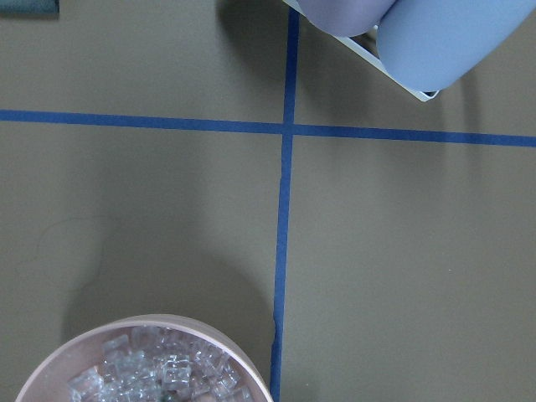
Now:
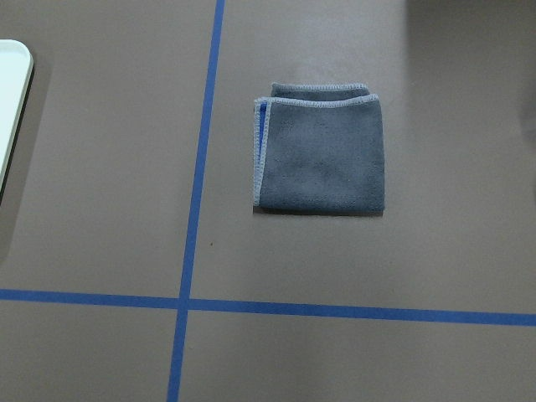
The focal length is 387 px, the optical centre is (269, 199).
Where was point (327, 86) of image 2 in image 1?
out of view
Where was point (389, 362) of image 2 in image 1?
[56, 160]
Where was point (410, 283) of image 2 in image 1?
[81, 88]
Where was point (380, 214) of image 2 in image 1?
[56, 18]
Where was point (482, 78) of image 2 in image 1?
out of view
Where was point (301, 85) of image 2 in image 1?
out of view
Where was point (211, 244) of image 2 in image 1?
out of view
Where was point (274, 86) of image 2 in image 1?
out of view
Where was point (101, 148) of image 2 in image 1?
out of view
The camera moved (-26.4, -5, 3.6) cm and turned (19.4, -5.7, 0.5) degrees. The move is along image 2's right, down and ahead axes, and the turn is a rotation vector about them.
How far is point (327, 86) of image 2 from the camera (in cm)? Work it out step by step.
In image 1: out of view, so can't triangulate
Estimated depth: about 40.2 cm
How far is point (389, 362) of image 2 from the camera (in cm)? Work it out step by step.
In image 1: (56, 160)
Lens distortion: small
With the camera's turn undone = (56, 160) rotated by (-19.4, 5.7, -0.5) degrees = (100, 293)
Parallax in x = 100 - 389 = -289 px
Pixels from centre = 100 - 269 = -169 px
Depth = (focal length * move right - pixels from centre * move ahead) / parallax = (387 * (-26.4) - (-169) * 3.6) / (-289) = (-10216.8 - (-608.4)) / (-289) = -9608.4 / (-289) = 33.2 cm
